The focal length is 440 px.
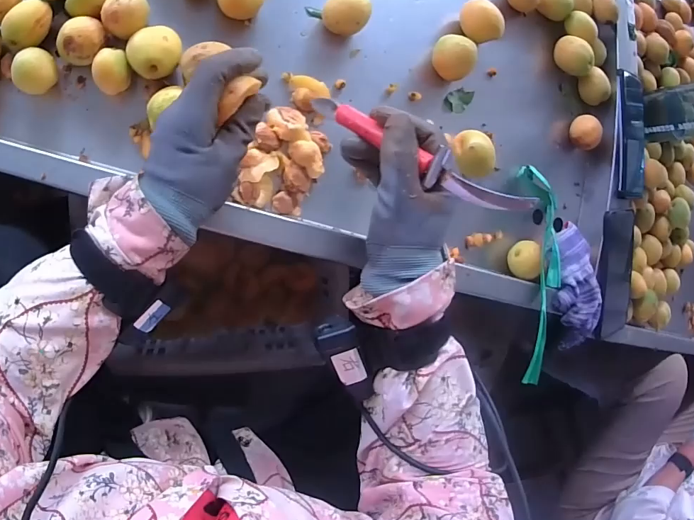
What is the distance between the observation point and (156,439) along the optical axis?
389 millimetres

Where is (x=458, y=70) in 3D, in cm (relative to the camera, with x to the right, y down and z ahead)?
(12.1, -19.1, 41.1)

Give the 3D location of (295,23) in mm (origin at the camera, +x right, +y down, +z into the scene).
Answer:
(-46, -236, 389)

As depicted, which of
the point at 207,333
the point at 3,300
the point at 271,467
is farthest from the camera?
the point at 207,333

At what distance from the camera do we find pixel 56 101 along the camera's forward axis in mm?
331

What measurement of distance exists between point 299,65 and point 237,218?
0.170 m

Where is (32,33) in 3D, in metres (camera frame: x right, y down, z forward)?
(-0.281, -0.203, 0.279)

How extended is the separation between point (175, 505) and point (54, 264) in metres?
0.185

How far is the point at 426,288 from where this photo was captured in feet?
0.983

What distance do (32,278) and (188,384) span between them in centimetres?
63.0

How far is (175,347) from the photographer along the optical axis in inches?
22.90

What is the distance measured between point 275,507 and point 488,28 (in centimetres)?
49.4

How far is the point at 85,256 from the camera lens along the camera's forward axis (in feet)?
0.851

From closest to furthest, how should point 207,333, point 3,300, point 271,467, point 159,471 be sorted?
point 3,300 → point 159,471 → point 271,467 → point 207,333

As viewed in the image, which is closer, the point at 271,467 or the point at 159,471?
the point at 159,471

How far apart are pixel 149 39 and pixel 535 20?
0.487 meters

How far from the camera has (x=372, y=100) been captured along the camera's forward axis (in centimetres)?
42.3

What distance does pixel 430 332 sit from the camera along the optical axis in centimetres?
31.5

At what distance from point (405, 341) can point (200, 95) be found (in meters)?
0.223

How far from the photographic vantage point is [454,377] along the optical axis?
330 millimetres

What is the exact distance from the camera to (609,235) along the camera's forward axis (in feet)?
1.552

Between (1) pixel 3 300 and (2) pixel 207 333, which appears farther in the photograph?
(2) pixel 207 333
